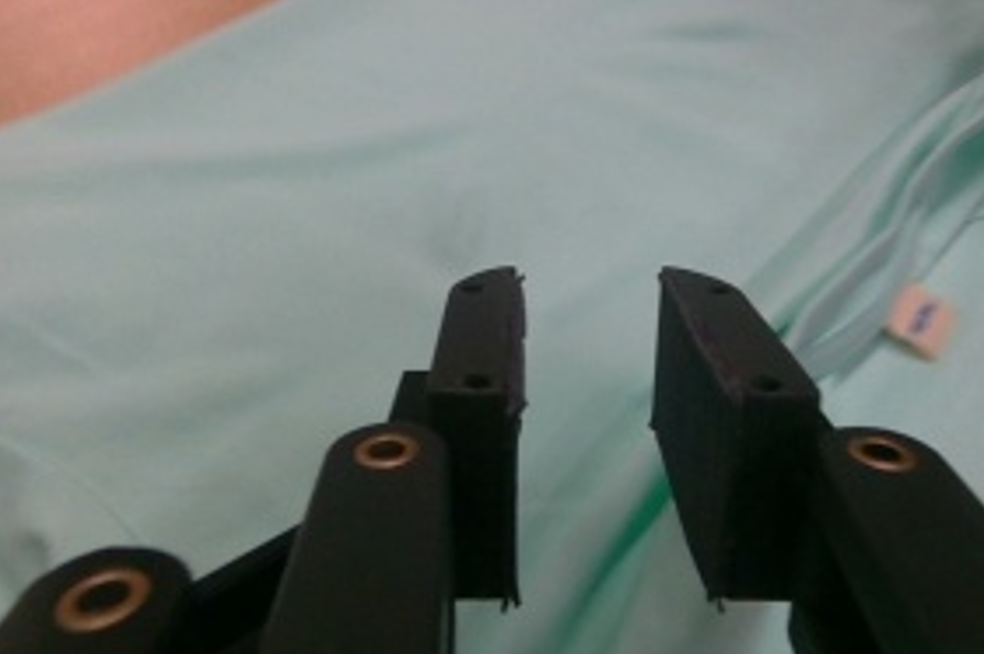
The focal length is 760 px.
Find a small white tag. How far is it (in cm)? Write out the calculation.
Position in the image: (919, 327)
Opposite edges: (893, 305), (947, 337)
Size in the image = sqrt((947 - 893)**2 + (337 - 305)**2) = 63 px
True size ~ 1.3 cm
Distance = focal length * true size / size in the image = 760 * 1.3 / 63 = 15.7 cm
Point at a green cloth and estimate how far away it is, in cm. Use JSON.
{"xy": [313, 183], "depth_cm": 17.2}
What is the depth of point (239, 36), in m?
0.198
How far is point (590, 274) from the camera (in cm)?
16.5
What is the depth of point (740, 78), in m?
0.204
